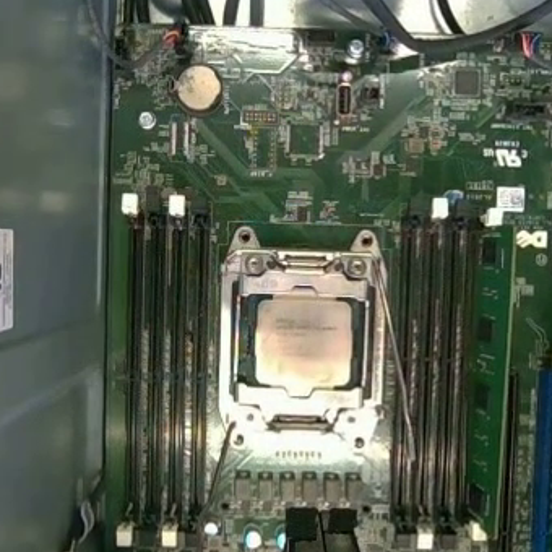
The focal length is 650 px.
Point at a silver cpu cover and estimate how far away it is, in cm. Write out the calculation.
Location: (302, 312)
Endpoints: (300, 431), (305, 251)
Size in pixels = √((305 − 300)² + (431 − 251)²) = 180 px
Actual size ≈ 8.3 cm
Distance = focal length × actual size / size in pixels = 650 × 8.3 / 180 = 30.0 cm
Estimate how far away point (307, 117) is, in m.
0.295
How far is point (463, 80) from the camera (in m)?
0.296
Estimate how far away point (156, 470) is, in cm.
29.9
